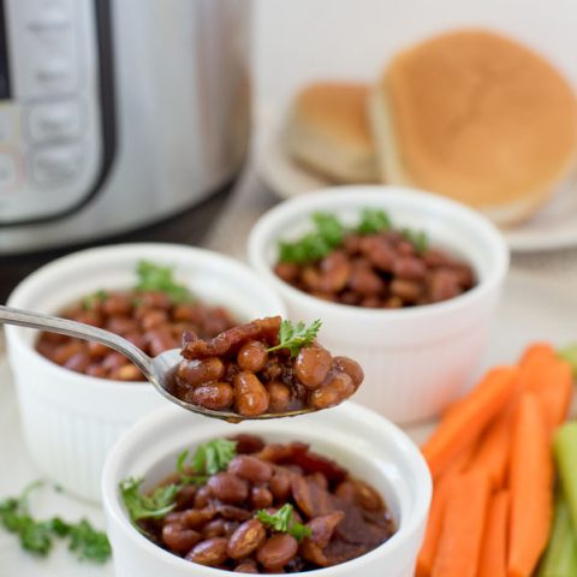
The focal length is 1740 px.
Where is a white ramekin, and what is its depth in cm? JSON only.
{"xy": [397, 337], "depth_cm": 59.1}
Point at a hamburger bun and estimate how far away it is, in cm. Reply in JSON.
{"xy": [332, 132], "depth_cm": 73.9}
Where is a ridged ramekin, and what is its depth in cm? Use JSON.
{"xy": [102, 403], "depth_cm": 54.6}
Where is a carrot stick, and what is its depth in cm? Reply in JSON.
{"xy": [470, 417], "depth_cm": 58.4}
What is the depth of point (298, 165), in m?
0.768
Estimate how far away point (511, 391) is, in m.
0.604
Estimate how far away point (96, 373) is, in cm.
55.9
